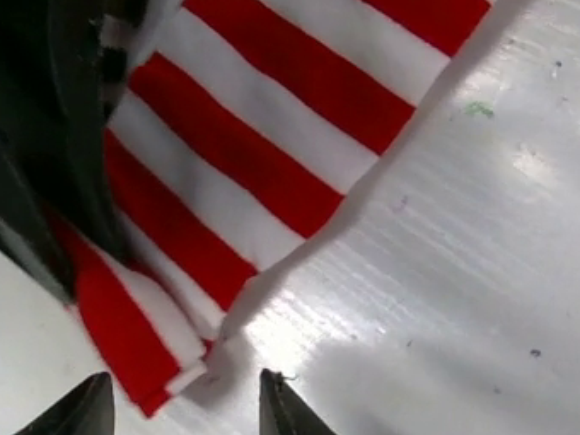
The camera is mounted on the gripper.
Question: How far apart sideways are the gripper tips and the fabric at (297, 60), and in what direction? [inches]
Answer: Right 1.2 in

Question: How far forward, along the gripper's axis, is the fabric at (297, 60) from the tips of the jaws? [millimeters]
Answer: Approx. 95 mm

